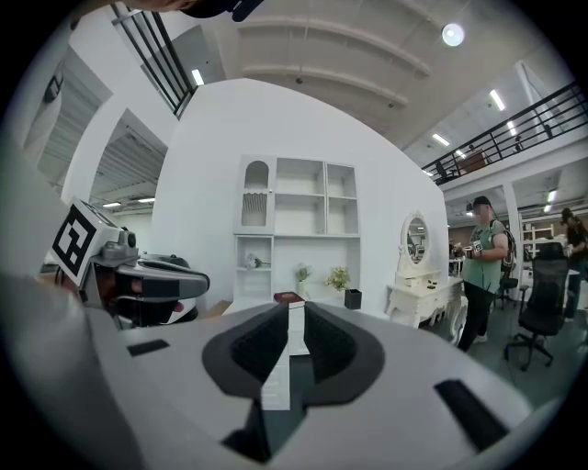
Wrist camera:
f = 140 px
Prompt: Camera distance of the point at (395, 173)?
Options: 0.89 meters | 2.46 meters | 4.10 meters | 1.48 meters
Response: 1.48 meters

Prompt: In the actual world, the point at (252, 258) is how far from the point at (353, 221)?
Options: 0.90 meters | 0.09 meters | 0.19 meters | 0.42 meters
Response: 0.90 meters

Prompt: Give me the range from the camera to the red book @ (287, 298).
Options: 0.56 meters | 0.95 meters
Response: 0.95 meters

Prompt: How far does the point at (425, 224) lie from the point of view of this shot?
Options: 1.43 meters | 0.67 meters | 0.15 meters | 0.31 meters
Response: 1.43 meters

